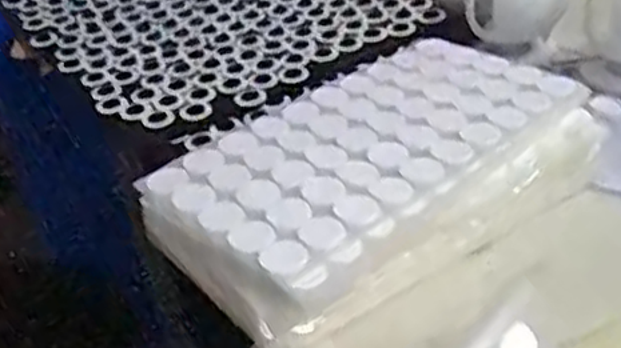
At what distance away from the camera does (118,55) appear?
83.2 centimetres

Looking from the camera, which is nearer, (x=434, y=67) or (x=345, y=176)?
(x=345, y=176)

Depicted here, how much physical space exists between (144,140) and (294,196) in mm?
202

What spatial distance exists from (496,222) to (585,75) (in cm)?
28.3

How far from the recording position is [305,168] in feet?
1.874

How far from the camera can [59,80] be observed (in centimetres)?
81.8

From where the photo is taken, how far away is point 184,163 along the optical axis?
587 millimetres

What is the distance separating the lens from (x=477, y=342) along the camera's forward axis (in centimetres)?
23.8

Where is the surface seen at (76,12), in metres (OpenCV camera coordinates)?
(-0.252, -0.174, 0.912)

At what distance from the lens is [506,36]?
0.805 meters

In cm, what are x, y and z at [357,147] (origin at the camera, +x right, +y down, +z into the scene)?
(3.3, -1.9, 59.4)

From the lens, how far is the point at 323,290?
49.5cm

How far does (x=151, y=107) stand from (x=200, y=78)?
58 mm

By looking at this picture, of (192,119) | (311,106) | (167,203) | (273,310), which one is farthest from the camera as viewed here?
(192,119)

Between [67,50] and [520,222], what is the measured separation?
0.495m

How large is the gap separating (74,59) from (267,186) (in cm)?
36.0

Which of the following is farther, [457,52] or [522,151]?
[457,52]

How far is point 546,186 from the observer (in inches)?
23.75

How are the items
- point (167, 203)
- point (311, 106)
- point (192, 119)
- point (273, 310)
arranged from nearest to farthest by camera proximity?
point (273, 310)
point (167, 203)
point (311, 106)
point (192, 119)

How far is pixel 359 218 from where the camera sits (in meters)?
0.528

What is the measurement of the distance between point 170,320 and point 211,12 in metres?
0.414

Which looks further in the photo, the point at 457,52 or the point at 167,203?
the point at 457,52

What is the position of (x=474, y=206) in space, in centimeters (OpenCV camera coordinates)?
(11.1, 2.2, 57.2)
